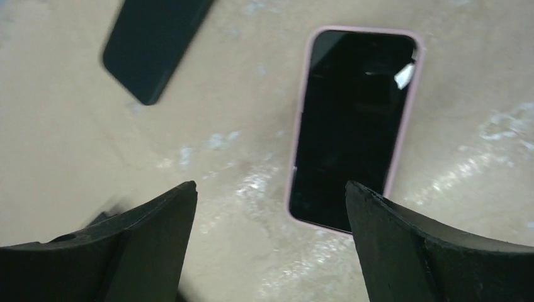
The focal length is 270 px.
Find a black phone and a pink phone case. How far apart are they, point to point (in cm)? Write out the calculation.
Black phone: pixel (154, 44), depth ≈ 23.2 cm
Pink phone case: pixel (352, 120), depth ≈ 19.5 cm
Gap in the image plane ≈ 17.3 cm
Depth gap = 23.2 − 19.5 = 3.7 cm
Total distance = √(gap in the image plane² + depth gap²) = √(17.3² + 3.7²) = 17.7 cm
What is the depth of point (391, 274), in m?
0.092
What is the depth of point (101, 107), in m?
0.272
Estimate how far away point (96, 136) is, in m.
0.283
